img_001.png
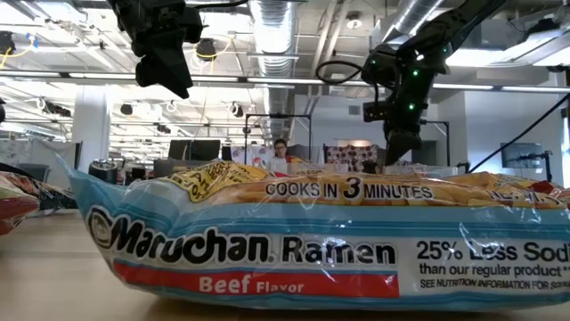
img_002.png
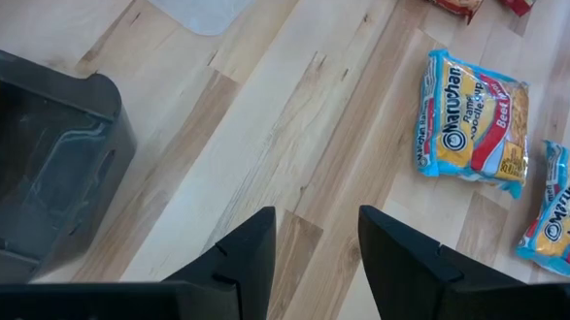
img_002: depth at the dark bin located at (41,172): 25.0 centimetres.
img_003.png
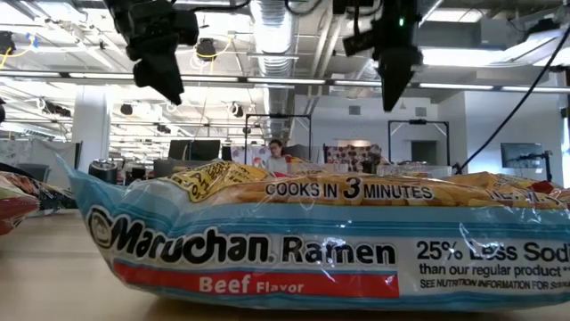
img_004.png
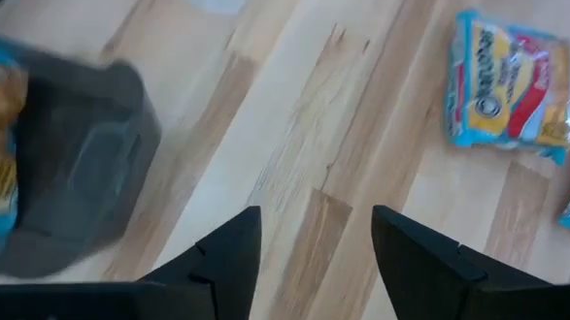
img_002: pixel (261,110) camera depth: 30.4 centimetres.
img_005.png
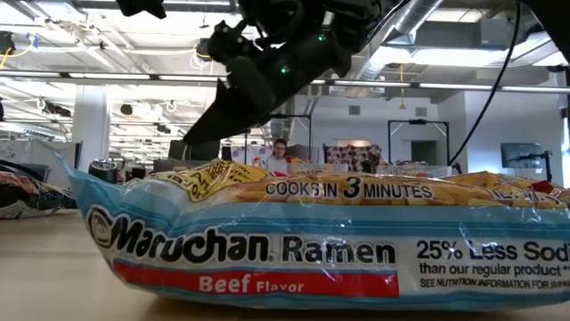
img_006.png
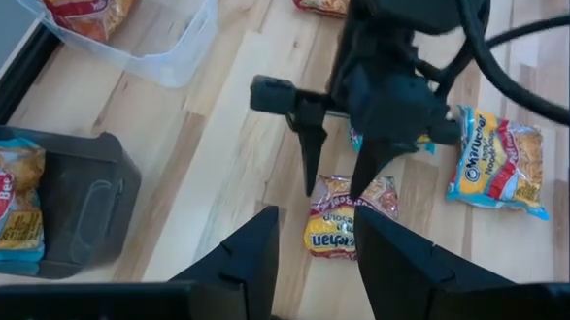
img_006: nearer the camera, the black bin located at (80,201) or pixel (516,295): Pixel (516,295).
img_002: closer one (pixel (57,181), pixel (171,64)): Pixel (57,181).
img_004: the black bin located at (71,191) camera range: 25.6 centimetres.
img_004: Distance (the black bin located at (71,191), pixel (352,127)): 24.9 centimetres.
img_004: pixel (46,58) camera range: 23.6 centimetres.
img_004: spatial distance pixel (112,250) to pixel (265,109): 17.5 centimetres.
